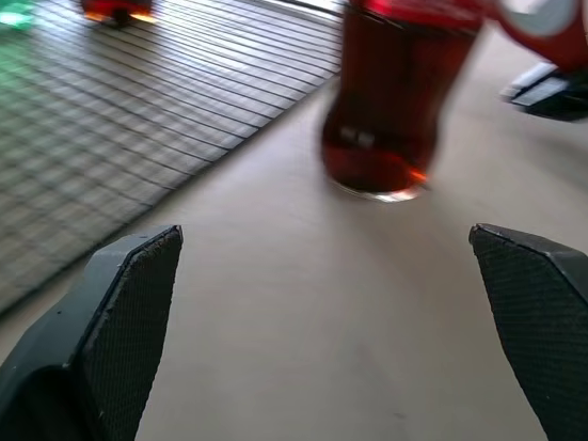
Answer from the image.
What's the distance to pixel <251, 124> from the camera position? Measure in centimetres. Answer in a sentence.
Pixel <251, 124> lies at roughly 22.1 centimetres from the camera.
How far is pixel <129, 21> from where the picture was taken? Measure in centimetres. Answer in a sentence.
Pixel <129, 21> is at a depth of 30.4 centimetres.
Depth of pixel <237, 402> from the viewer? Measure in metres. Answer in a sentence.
From the viewpoint of this photo, pixel <237, 402> is 0.116 metres away.
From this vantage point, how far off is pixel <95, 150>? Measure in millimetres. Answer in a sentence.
Along the camera's viewing axis, pixel <95, 150> is 192 millimetres out.
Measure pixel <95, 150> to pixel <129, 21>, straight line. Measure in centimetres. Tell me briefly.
Straight-line distance, pixel <95, 150> to pixel <129, 21>: 16.3 centimetres.
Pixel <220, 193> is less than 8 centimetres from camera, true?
No
